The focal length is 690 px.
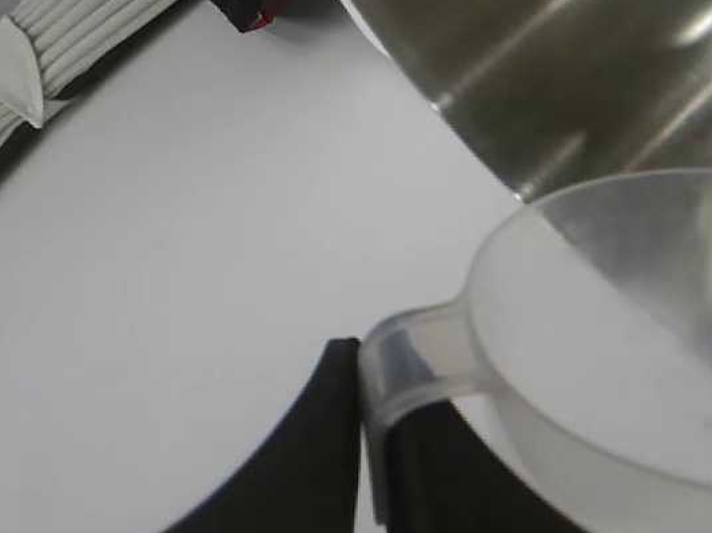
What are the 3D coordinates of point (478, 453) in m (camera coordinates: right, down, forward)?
(0.015, 0.022, 0.083)

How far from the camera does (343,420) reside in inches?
3.73

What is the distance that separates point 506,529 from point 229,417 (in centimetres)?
36.1

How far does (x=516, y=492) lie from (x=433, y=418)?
0.018 m

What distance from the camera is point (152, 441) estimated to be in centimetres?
42.7

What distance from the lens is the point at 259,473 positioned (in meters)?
0.081

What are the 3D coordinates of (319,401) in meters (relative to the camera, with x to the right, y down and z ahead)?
(-0.005, 0.019, 0.097)

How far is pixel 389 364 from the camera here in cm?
10.8

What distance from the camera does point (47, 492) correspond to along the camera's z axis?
1.459 ft

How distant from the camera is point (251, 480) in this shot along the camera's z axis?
7.9 cm

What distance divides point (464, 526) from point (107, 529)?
399mm

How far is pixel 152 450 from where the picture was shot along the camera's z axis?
0.424 m

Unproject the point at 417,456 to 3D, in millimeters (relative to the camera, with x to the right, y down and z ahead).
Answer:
(7, 23, 83)

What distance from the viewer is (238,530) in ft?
0.219

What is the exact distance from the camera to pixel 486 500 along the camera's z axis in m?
0.073
